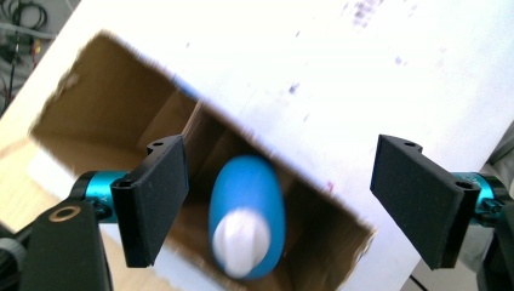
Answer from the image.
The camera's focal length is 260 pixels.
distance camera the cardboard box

0.261m

